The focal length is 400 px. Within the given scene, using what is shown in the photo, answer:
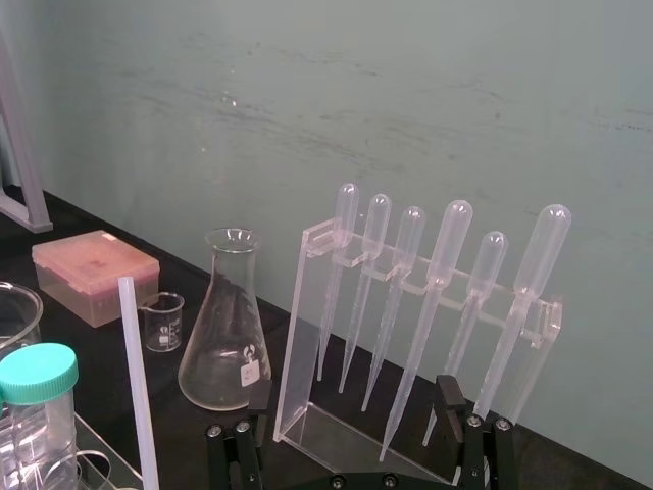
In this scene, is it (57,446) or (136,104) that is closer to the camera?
(57,446)

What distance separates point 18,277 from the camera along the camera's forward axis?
0.49 m

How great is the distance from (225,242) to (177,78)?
706 mm

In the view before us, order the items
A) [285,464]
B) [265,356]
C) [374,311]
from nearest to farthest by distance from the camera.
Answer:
1. [285,464]
2. [265,356]
3. [374,311]

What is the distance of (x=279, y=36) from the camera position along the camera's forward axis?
27.89 inches

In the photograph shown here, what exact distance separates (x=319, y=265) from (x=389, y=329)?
63mm

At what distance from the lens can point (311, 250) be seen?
26.2 centimetres

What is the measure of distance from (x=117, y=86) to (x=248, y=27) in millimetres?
445

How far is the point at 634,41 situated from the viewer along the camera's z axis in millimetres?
467

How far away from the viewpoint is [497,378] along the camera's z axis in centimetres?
24.8

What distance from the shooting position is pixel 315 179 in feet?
2.46

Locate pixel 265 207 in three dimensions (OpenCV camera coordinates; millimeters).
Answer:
(-135, -91, 836)

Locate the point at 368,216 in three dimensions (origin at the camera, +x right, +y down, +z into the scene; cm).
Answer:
(2.4, -2.1, 24.9)

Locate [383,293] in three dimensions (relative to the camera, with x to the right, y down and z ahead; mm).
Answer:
(90, 72, 693)

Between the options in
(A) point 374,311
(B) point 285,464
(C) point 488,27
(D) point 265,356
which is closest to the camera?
(B) point 285,464

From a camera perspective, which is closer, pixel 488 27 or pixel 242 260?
pixel 242 260

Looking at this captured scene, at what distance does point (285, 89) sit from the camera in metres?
0.73

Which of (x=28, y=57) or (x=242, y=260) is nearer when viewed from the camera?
(x=242, y=260)

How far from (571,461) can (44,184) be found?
5.153ft

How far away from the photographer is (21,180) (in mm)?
569

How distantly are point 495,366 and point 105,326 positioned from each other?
0.39 meters

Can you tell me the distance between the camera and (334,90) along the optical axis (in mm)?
683

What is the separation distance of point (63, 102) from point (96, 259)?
3.080ft
